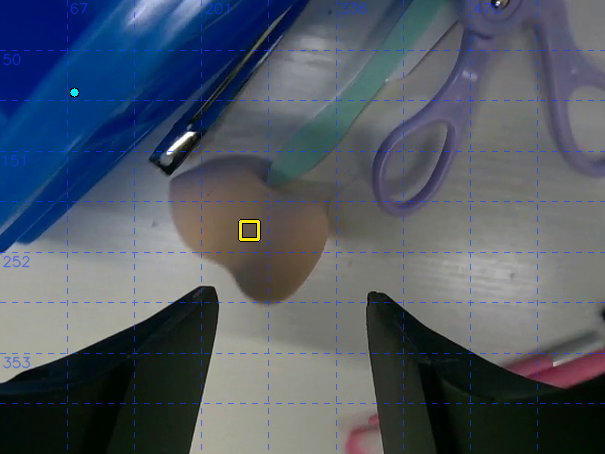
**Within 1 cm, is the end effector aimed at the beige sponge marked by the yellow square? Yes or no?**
No

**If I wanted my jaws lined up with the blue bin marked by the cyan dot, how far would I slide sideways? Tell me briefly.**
It comes to 3.5 cm to the left.

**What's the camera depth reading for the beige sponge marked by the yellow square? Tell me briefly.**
Estimated at 14.0 cm.

